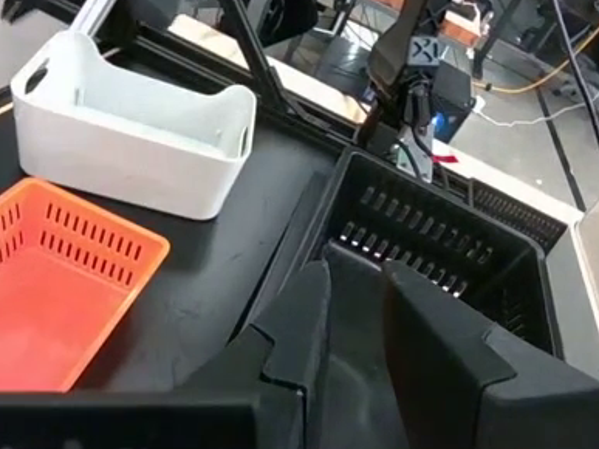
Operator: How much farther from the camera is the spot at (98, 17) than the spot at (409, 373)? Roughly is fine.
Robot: 0.47 meters
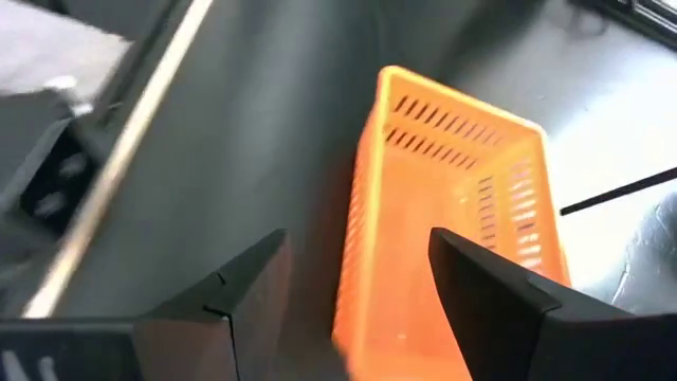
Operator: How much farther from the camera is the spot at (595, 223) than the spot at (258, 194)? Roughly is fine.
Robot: 0.09 meters
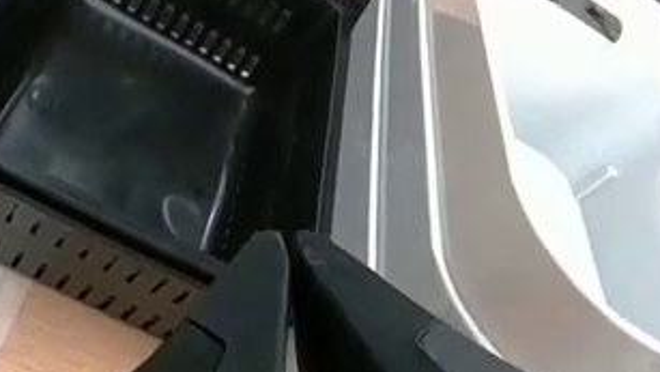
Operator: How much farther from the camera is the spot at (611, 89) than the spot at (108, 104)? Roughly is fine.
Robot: 0.06 meters
